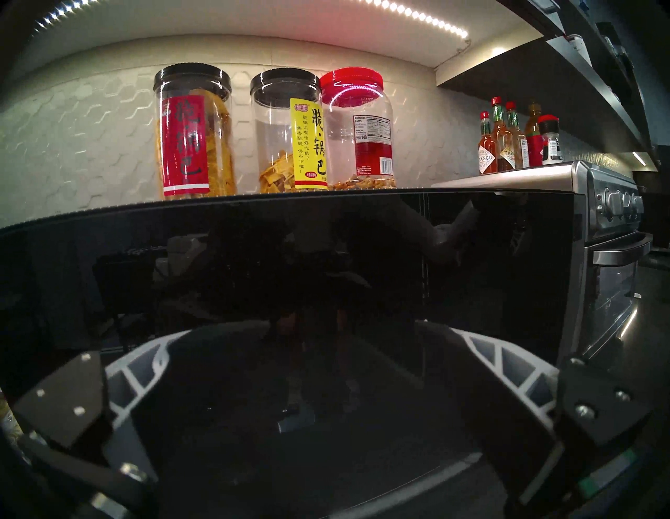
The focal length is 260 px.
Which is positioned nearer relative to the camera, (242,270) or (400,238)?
(242,270)

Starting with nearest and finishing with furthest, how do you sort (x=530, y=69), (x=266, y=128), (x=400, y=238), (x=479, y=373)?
(x=479, y=373) < (x=400, y=238) < (x=266, y=128) < (x=530, y=69)

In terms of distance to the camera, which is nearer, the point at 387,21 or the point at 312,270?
the point at 312,270

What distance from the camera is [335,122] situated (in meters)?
0.402

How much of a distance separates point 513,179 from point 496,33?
34.1 centimetres

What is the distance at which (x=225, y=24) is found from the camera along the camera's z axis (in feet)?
1.255

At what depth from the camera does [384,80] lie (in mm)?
554

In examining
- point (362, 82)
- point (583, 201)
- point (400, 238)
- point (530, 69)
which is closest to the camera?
point (400, 238)

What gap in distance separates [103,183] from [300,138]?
36.8 cm

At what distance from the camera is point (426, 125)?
612mm

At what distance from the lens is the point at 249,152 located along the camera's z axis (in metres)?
0.467

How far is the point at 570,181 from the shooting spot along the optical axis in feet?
0.909

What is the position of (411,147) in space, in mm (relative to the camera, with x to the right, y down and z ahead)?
(189, -270, 601)

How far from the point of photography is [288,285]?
0.120 metres

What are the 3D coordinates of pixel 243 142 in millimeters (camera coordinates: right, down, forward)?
(-169, -217, 461)

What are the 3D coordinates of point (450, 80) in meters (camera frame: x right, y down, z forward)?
(0.294, -0.446, 0.575)

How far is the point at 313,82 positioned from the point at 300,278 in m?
0.300

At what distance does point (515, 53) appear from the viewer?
1.353ft

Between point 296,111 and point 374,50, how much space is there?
39.6cm

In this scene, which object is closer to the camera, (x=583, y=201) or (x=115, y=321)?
(x=115, y=321)

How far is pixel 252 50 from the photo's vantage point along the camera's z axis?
0.441 meters

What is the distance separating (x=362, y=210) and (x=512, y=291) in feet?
0.457

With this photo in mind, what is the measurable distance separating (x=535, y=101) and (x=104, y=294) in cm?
103.5
